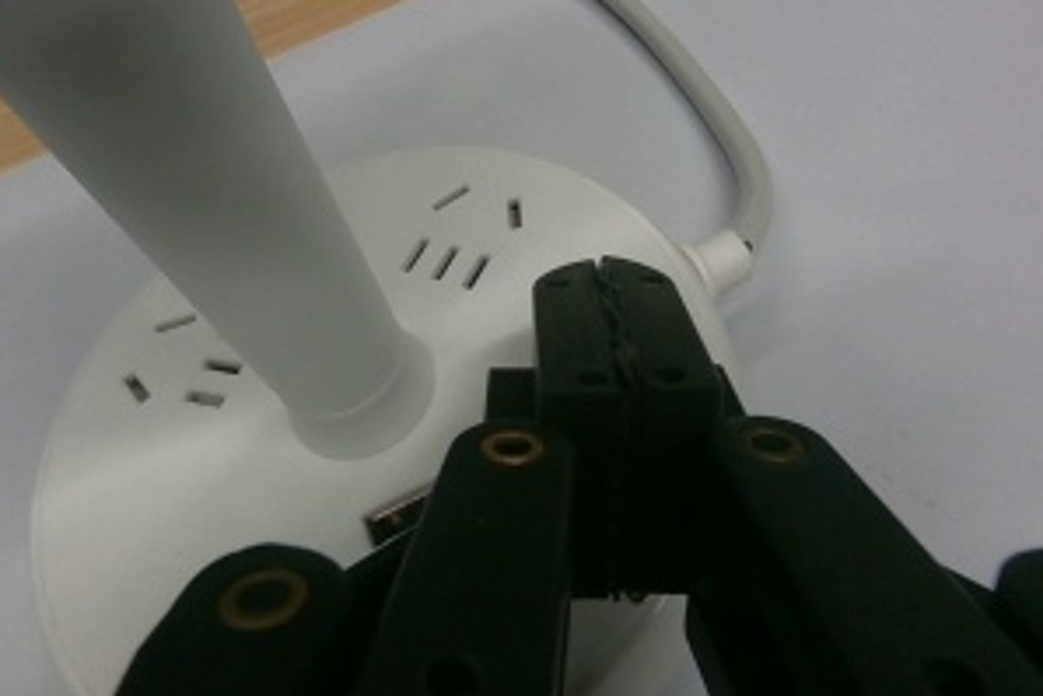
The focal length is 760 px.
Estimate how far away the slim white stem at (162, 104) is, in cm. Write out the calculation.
True size ≈ 2.2 cm
Edge pixels: (79, 180), (248, 28)
Size in the image = √((248 - 79)² + (180 - 28)²) = 227 px
Distance from the camera = focal length · true size / size in the image = 760 · 2.2 / 227 = 7.4 cm
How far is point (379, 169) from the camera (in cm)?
15.5
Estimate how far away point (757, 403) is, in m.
0.144
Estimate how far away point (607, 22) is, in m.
0.219
